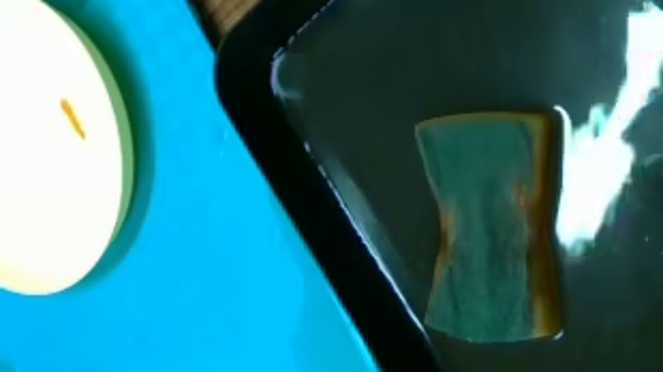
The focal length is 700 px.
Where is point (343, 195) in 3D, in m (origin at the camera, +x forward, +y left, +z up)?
(0.343, -0.007, -0.005)

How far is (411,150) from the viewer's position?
1.057 ft

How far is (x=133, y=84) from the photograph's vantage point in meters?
0.410

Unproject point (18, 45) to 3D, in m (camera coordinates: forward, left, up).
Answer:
(0.432, 0.187, 0.084)

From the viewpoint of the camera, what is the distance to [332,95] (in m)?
0.341

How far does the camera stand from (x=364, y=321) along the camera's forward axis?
12.47 inches

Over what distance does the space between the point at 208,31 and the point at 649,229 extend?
0.806 feet

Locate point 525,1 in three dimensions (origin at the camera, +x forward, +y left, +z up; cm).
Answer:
(28.8, -8.2, 7.8)

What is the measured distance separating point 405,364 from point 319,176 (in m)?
0.100

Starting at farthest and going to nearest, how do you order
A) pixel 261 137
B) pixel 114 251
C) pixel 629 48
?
pixel 114 251 > pixel 261 137 > pixel 629 48

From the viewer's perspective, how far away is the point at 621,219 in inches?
10.88

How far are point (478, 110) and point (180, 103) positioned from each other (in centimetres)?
17.3

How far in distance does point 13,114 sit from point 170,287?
0.152 m

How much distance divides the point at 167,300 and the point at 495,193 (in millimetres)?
220

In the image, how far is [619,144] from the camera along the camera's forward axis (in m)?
0.274

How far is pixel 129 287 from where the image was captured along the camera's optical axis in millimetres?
430

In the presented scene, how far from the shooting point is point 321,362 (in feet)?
1.188

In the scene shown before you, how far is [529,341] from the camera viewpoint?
0.990 ft

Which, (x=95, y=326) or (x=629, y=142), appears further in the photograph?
(x=95, y=326)

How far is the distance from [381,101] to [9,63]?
0.817ft

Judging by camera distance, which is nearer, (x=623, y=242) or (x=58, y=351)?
(x=623, y=242)

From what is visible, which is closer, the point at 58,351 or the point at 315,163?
the point at 315,163

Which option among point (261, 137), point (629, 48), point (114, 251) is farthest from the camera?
point (114, 251)
